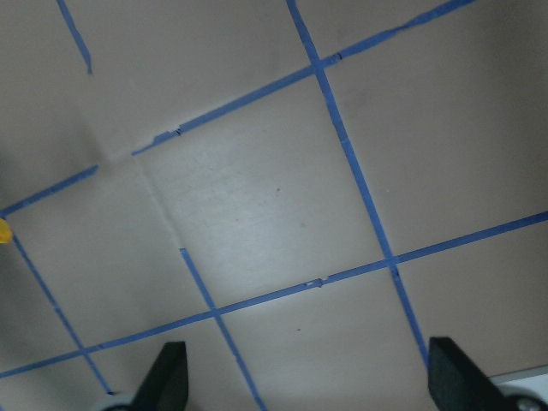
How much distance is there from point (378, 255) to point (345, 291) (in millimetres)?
64

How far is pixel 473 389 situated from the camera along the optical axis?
0.366ft

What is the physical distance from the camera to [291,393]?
56.5cm

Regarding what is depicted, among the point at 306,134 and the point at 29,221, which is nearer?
the point at 306,134

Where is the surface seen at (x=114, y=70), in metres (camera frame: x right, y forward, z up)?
(-0.190, 0.469, 0.159)

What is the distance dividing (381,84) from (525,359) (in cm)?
37.5

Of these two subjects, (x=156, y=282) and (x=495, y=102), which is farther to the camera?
(x=156, y=282)

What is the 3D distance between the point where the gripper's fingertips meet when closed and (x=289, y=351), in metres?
0.408

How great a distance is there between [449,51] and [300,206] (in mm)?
227

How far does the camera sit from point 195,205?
50.3 cm

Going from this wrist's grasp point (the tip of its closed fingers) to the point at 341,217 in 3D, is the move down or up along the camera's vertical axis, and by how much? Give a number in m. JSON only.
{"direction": "up", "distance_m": 0.043}

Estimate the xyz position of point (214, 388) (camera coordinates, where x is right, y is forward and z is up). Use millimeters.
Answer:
(-91, 589, -270)

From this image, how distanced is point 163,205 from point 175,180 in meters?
0.040

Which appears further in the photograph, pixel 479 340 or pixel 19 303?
pixel 19 303

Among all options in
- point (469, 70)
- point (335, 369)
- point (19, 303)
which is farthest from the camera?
point (19, 303)

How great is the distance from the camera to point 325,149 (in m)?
0.451

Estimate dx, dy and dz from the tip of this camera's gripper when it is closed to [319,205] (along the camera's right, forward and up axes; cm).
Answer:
(4.0, 31.2, 5.8)

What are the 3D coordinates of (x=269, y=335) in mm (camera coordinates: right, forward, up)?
(-9, 542, -176)

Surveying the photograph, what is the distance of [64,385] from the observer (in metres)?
0.647

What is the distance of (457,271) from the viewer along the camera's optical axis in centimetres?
46.5

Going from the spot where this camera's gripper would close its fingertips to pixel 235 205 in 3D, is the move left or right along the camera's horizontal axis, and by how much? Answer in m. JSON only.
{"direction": "left", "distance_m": 0.062}

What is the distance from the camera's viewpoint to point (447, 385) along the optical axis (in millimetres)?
129

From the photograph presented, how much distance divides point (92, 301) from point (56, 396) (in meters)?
0.215

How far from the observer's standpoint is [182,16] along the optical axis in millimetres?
436

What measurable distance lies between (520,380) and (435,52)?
403 millimetres

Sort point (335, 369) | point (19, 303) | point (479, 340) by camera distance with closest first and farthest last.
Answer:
1. point (479, 340)
2. point (335, 369)
3. point (19, 303)

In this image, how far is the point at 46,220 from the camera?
55.3 centimetres
